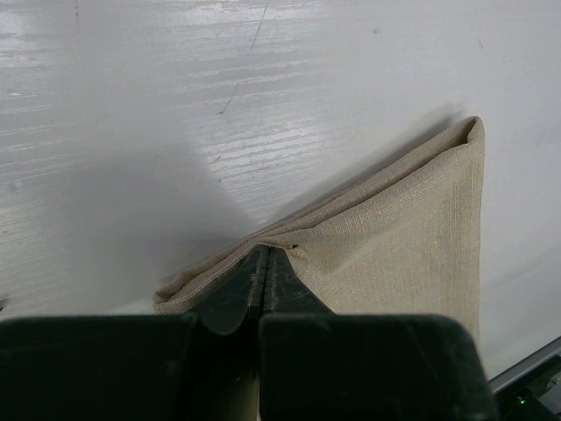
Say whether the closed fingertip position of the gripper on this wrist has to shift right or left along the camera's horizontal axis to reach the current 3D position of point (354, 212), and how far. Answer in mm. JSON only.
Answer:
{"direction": "right", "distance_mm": 38}

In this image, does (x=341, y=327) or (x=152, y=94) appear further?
(x=152, y=94)

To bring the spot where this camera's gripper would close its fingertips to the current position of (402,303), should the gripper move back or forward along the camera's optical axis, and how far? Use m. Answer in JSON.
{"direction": "forward", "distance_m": 0.065}

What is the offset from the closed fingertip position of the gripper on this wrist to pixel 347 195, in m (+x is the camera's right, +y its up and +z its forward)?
(0.035, 0.026, 0.008)

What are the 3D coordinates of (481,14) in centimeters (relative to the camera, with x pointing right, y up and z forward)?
(8.8, 8.9, 15.0)

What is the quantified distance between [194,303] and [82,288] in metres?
0.041

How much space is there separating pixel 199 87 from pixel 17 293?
0.094 meters

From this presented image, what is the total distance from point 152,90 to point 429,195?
0.442 feet

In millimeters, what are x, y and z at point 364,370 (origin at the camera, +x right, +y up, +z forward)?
(7, -14, 30)

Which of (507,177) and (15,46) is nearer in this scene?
(15,46)

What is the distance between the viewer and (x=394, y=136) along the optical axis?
0.160 meters

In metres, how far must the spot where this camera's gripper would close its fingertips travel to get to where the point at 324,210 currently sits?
0.031

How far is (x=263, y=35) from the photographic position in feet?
0.375

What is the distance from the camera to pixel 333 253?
16.5 centimetres

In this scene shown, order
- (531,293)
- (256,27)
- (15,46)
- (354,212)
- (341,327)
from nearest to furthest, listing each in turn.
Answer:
(341,327), (15,46), (256,27), (354,212), (531,293)

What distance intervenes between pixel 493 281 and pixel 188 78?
0.899ft

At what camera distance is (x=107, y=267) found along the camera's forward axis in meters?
0.127

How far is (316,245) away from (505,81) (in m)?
0.131

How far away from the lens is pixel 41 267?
11.7 centimetres

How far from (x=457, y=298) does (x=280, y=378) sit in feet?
0.801

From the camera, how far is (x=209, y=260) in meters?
0.144

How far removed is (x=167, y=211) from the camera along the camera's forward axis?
0.128 m

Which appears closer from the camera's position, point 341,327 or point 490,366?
point 341,327

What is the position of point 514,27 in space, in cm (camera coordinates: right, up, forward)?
(11.0, 8.9, 16.1)

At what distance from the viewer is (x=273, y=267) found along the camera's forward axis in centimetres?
11.3

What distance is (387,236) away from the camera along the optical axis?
17.9 centimetres

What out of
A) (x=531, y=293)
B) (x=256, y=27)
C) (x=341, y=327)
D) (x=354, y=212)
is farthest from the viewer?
(x=531, y=293)
